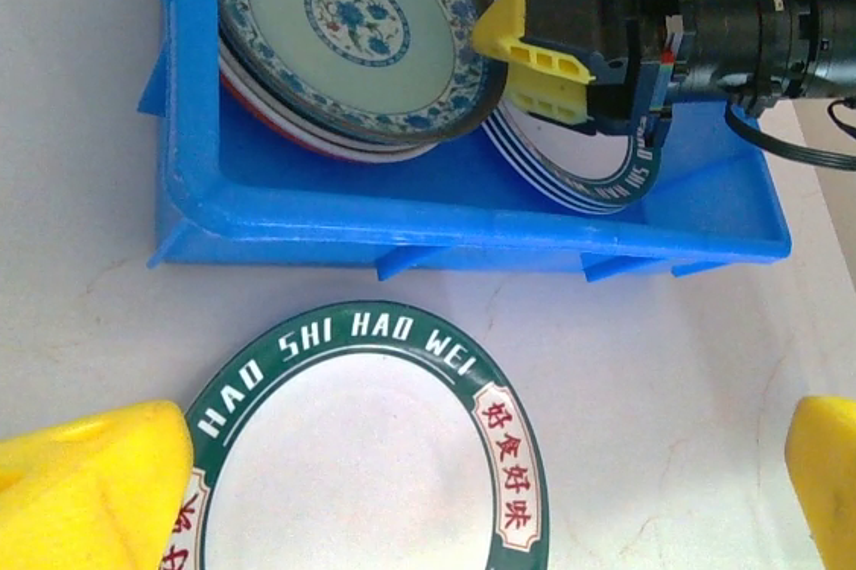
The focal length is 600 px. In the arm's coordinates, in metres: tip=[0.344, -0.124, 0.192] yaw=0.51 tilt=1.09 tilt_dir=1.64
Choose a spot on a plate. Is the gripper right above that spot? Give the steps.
Plate: pixel (351, 3)
Spot straight below the gripper: (183, 479)
Gap right in the picture ≈ 0.021 m
Gap up in the picture ≈ 0.208 m
Picture right, in the arm's axes = (cos(yaw), sin(yaw)) = (cos(0.51), sin(0.51)) = (0.873, 0.488)
Picture up, in the arm's axes = (-sin(yaw), cos(yaw)) = (-0.488, 0.873)
Move = gap right · picture right + gap up · picture up = 0.021 · (0.873, 0.488) + 0.208 · (-0.488, 0.873) = (-0.083, 0.192) m
Target = tip + move = (0.344, -0.124) + (-0.083, 0.192) = (0.261, 0.068) m
Distance to move = √((-0.083)² + 0.192²) = 0.209 m
Lined up (within 0.02 m)? 0.209 ≥ 0.02, so no
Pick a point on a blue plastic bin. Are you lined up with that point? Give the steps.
Blue plastic bin: pixel (244, 199)
Spot straight below the gripper: (183, 479)
Gap right in the picture ≈ -0.023 m, ignoring height (the point only appears right of the landing spot because of the viewpoint)
Gap up in the picture ≈ 0.065 m
Picture right, in the arm's axes = (cos(yaw), sin(yaw)) = (cos(0.51), sin(0.51)) = (0.873, 0.488)
Picture up, in the arm's axes = (-sin(yaw), cos(yaw)) = (-0.488, 0.873)
Move = gap right · picture right + gap up · picture up = -0.023 · (0.873, 0.488) + 0.065 · (-0.488, 0.873) = (-0.052, 0.046) m
Target = tip + move = (0.344, -0.124) + (-0.052, 0.046) = (0.292, -0.078) m
Distance to move = √((-0.052)² + 0.046²) = 0.069 m
Lined up (within 0.02 m)? 0.069 ≥ 0.02, so no
